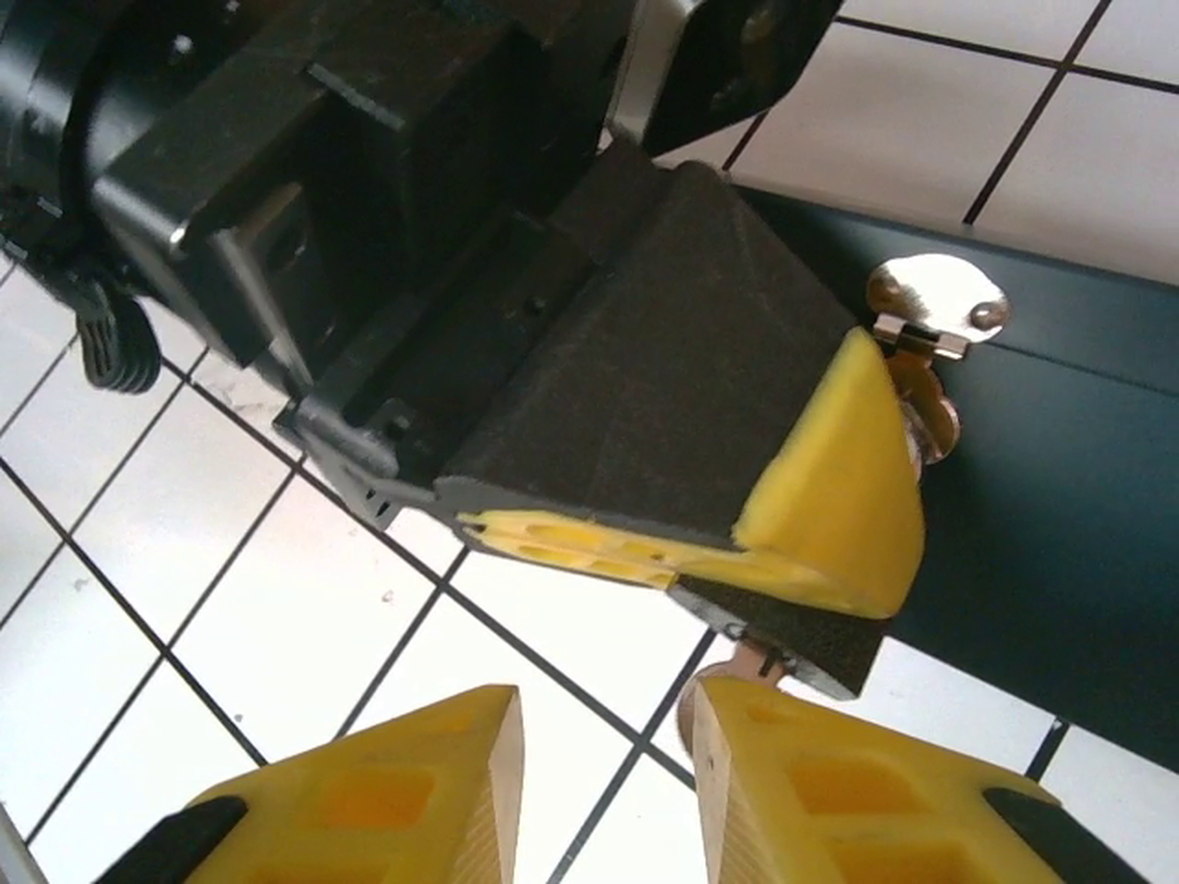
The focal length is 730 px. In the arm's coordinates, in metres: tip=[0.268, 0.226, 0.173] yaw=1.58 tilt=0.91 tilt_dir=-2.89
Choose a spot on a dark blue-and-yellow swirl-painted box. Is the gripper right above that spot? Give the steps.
Dark blue-and-yellow swirl-painted box: pixel (1078, 525)
Where the gripper would land: (755, 744)
Gap right in the picture ≈ 0.070 m
Gap up in the picture ≈ 0.029 m
Picture right, in the arm's axes = (cos(yaw), sin(yaw)) = (cos(1.58), sin(1.58)) = (-0.009, 1.000)
Picture up, in the arm's axes = (-sin(yaw), cos(yaw)) = (-1.000, -0.009)
Move = gap right * picture right + gap up * picture up = 0.070 * (-0.009, 1.000) + 0.029 * (-1.000, -0.009) = (-0.030, 0.070) m
Goal = tip + move = (0.268, 0.226) + (-0.030, 0.070) = (0.238, 0.296) m
Distance to move = sqrt((-0.030)^2 + 0.070^2) = 0.076 m
Lined up (within 0.02 m)? 0.076 >= 0.02, so no
